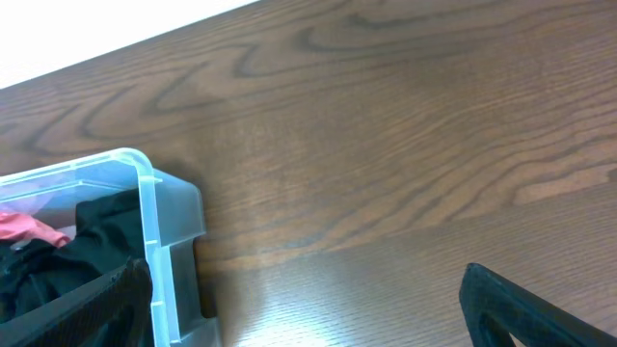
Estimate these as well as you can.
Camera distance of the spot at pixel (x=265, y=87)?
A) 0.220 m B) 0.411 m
B)
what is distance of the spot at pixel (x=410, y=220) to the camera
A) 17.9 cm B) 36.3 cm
B)
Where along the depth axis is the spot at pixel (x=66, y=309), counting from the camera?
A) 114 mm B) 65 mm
B)
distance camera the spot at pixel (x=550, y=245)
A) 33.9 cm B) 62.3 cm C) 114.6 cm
A)
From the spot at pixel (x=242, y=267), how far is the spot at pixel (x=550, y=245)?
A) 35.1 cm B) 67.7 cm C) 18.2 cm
A)
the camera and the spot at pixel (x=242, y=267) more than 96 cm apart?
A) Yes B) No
B)
